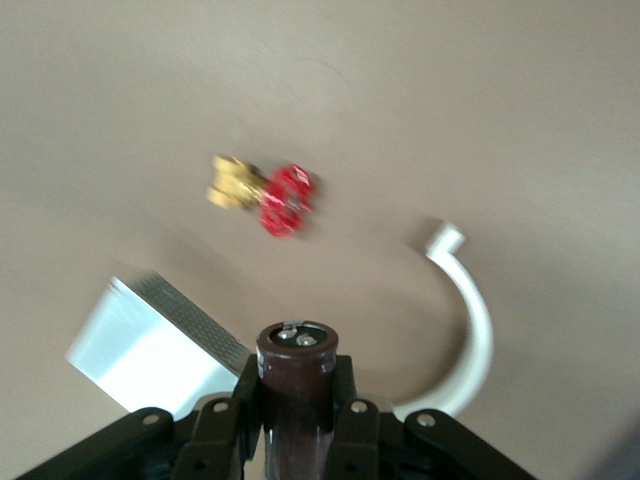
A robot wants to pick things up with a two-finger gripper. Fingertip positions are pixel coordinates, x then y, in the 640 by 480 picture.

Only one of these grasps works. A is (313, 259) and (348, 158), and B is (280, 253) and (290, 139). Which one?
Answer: B

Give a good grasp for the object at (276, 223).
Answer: [[260, 190], [320, 207]]

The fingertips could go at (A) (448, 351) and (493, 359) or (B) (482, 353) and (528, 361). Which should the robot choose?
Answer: A

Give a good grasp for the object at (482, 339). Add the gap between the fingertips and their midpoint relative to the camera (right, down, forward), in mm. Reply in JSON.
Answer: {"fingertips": [[453, 319], [498, 322]], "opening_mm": 32, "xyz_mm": [115, 58, 290]}

